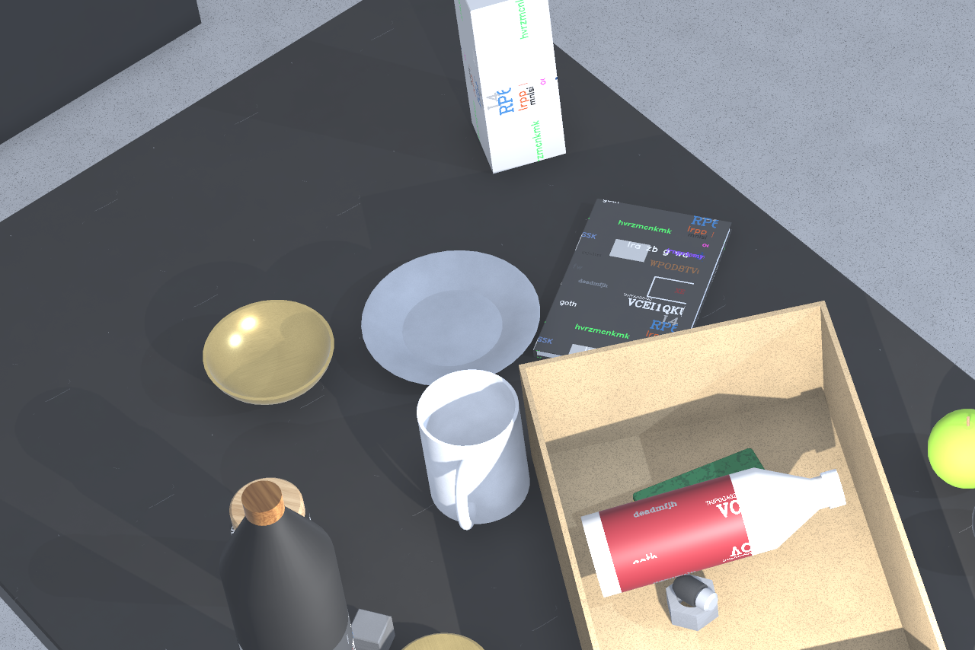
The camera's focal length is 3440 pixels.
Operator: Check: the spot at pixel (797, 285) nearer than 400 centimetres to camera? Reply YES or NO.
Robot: YES
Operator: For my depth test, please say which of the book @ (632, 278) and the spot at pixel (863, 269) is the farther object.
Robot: The spot at pixel (863, 269)
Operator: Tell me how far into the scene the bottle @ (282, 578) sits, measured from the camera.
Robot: 255 centimetres
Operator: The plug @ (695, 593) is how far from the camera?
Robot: 277 centimetres
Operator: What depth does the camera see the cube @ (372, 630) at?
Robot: 279 centimetres
